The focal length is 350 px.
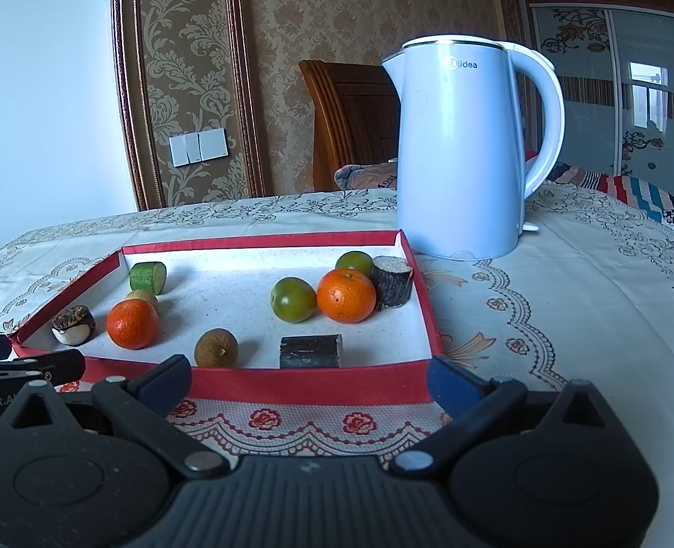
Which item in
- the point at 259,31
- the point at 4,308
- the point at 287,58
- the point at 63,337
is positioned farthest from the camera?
the point at 287,58

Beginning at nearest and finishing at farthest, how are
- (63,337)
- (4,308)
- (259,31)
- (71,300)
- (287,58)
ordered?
(63,337) < (71,300) < (4,308) < (259,31) < (287,58)

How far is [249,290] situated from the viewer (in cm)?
31.8

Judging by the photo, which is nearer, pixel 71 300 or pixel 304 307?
pixel 304 307

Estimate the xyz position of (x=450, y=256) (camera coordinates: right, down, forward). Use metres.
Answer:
(0.118, -0.018, 0.360)

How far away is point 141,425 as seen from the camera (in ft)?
0.198

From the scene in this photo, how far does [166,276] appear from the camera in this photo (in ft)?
1.076

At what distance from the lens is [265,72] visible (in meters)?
1.057

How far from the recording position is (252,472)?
0.161ft

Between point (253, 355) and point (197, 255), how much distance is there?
0.552 feet

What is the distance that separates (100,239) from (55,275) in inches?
5.43

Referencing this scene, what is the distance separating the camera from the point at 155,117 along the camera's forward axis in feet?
2.743

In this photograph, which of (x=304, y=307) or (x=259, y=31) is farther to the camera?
(x=259, y=31)

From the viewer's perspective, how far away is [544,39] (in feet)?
8.058

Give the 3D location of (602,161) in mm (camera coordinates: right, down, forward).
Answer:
(2469, -1005, 2510)

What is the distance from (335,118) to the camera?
3.795 ft

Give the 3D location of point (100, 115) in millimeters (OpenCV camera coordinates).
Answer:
(-644, -440, 758)

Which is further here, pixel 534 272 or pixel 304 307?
pixel 534 272

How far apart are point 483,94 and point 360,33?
1.268 meters

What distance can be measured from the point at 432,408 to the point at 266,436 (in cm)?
9.2

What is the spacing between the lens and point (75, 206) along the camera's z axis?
0.820 m

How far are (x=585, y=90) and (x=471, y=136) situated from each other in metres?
3.359

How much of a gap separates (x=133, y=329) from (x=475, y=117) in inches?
14.01
